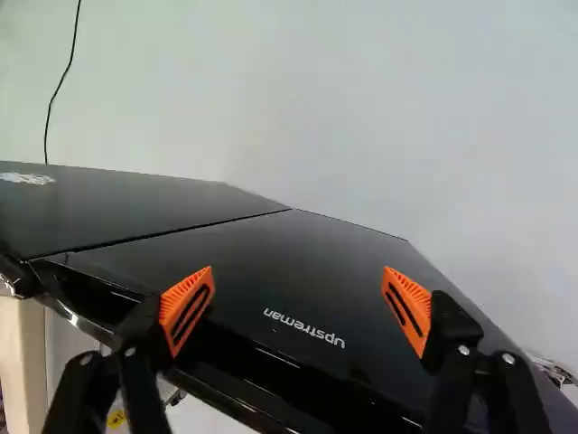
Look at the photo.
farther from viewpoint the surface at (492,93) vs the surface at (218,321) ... The surface at (492,93)
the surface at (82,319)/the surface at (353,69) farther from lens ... The surface at (353,69)
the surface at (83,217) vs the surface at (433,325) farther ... The surface at (83,217)
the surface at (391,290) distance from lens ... 0.163 metres
